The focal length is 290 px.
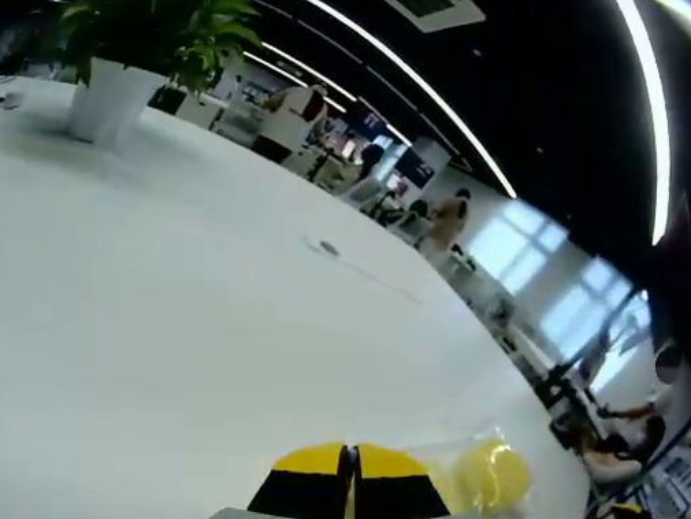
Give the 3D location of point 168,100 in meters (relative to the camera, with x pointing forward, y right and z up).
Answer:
(2.230, -1.762, 1.708)

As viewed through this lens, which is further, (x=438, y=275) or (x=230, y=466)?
(x=438, y=275)

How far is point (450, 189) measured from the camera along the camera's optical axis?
6.109 m

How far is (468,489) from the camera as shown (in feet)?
0.563

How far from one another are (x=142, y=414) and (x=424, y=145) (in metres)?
6.729

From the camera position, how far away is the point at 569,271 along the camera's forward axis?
369.9 centimetres

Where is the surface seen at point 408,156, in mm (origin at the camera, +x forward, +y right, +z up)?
(3481, 778, 1325)

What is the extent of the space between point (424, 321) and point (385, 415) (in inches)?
12.27

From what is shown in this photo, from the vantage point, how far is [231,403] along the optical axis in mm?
148

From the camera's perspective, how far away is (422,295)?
0.659m

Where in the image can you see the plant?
[145, 19]

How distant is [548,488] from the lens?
258 millimetres

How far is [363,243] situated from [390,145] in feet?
20.035

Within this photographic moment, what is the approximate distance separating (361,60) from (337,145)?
240.9cm

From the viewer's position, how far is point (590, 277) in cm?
337.6

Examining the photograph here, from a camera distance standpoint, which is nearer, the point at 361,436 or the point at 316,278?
the point at 361,436

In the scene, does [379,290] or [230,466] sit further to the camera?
[379,290]

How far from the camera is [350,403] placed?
0.212 meters

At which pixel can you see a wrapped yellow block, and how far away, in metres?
[491, 478], 0.165 metres
